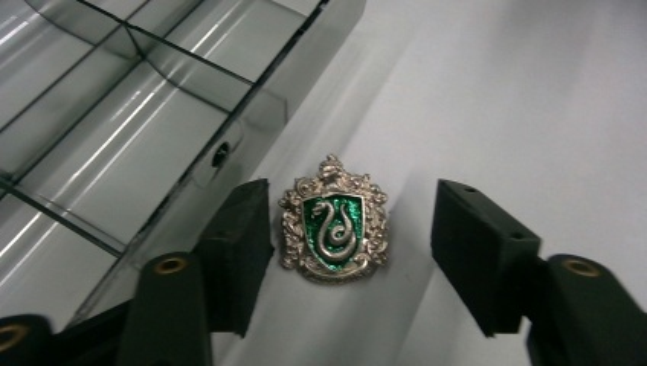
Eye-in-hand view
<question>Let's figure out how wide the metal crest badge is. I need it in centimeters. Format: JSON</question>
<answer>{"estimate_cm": 3.2}</answer>
